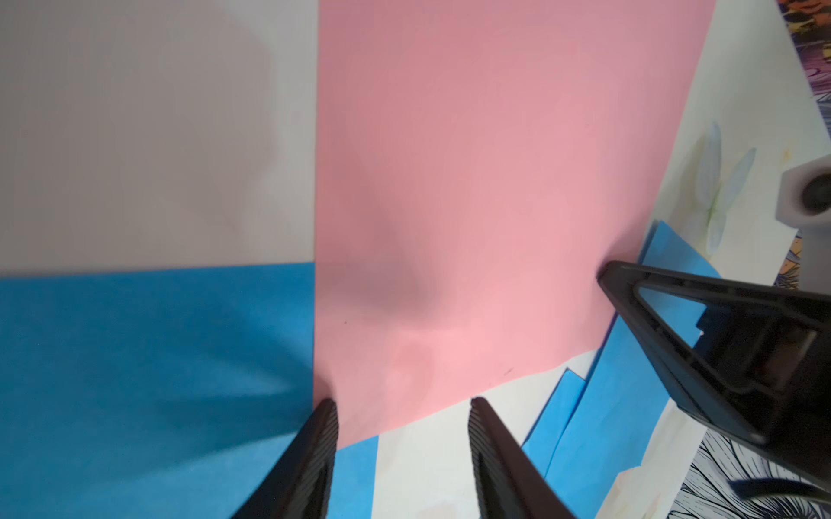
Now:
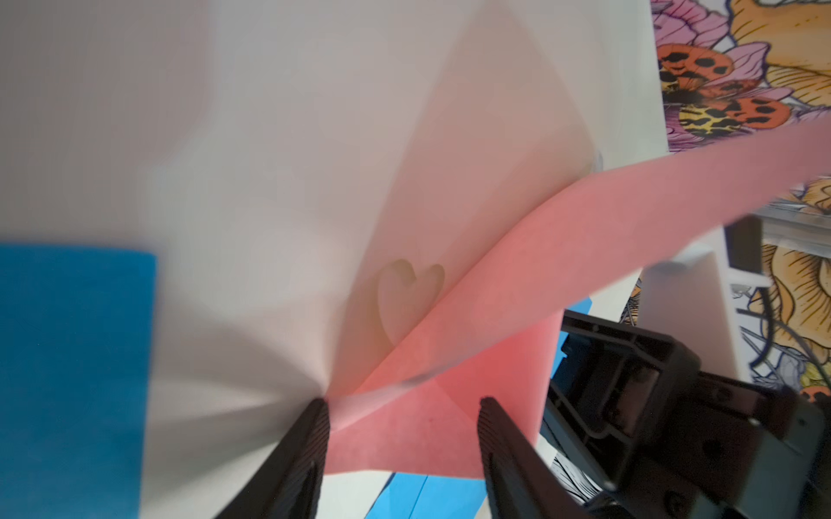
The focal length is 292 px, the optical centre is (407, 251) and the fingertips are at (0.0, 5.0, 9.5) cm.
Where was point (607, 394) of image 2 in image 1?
[752, 354]
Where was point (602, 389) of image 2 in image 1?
[745, 350]
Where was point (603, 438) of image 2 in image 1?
[747, 393]
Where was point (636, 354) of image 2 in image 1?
[786, 315]
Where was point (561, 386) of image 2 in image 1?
[697, 349]
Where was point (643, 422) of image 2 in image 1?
[797, 380]
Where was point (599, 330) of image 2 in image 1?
[736, 292]
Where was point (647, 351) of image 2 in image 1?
[801, 312]
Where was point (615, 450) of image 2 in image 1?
[763, 404]
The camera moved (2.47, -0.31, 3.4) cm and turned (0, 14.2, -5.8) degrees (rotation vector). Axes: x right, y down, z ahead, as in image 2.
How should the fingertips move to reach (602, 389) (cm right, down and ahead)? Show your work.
Same point in image 1: (745, 350)
Lens distortion: small
Without the rotation = (745, 350) rotated by (0, -14.2, 5.8) degrees = (603, 354)
Disparity in y = 354 − 389 = -35 px
Pixels from centre = 354 − 251 = 103 px
Depth = (focal length × move down − pixels from centre × move ahead) / disparity = (292 × (-0.31) − 103 × 3.4) / (-35) = (-90.52 − 350.2) / (-35) = -440.72 / (-35) = 12.6 cm
Right of the camera ≈ 8.5 cm
Down from the camera ≈ 5.6 cm
From the fingertips = (right, down, depth) − fingertips = (8.5, 5.6, 12.6) − (0.0, 5.0, 9.5) = (8.5, 0.6, 3.1) cm
Between the fingers? no
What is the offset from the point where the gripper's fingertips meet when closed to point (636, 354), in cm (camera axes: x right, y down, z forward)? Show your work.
Same point in image 1: (786, 315)
Lens distortion: small
Without the rotation = (786, 315) rotated by (0, -14.2, 5.8) degrees = (631, 327)
Disparity in y = 327 − 354 = -27 px
Pixels from centre = 327 − 251 = 76 px
Depth = (focal length × move down − pixels from centre × move ahead) / disparity = (292 × (-0.31) − 76 × 3.4) / (-27) = (-90.52 − 258.4) / (-27) = -348.92 / (-27) = 12.9 cm
Right of the camera ≈ 10.2 cm
Down from the camera ≈ 4.3 cm
From the fingertips = (right, down, depth) − fingertips = (10.2, 4.3, 12.9) − (0.0, 5.0, 9.5) = (10.2, -0.7, 3.4) cm
Between the fingers? no
